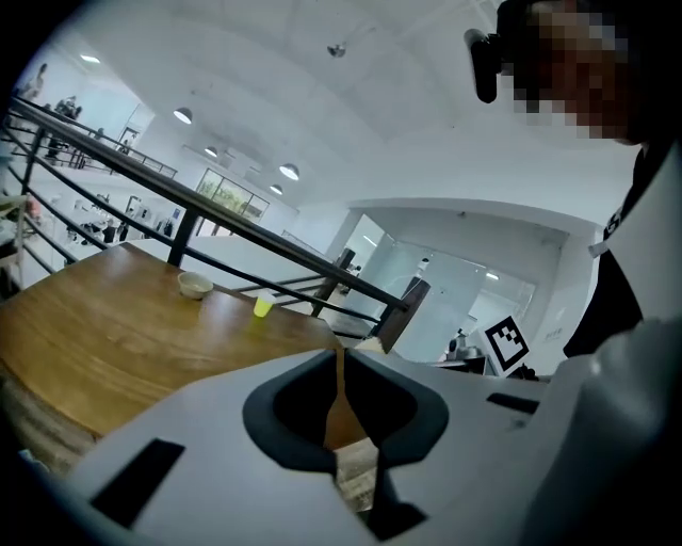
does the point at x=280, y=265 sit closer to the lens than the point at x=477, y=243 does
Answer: yes
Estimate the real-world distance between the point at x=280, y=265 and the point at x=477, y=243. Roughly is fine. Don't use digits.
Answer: three hundred seventy-five centimetres
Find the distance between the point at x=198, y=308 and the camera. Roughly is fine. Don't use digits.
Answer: forty centimetres
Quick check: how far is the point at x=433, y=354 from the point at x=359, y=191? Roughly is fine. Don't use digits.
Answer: three hundred seventy-two centimetres
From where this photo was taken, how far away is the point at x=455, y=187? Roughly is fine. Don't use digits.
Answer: one hundred fifty-three centimetres
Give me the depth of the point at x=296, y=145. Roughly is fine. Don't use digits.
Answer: three hundred seventy centimetres
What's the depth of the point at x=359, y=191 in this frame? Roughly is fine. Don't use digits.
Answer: three hundred twenty-one centimetres
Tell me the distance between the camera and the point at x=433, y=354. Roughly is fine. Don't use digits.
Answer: two hundred eighty centimetres
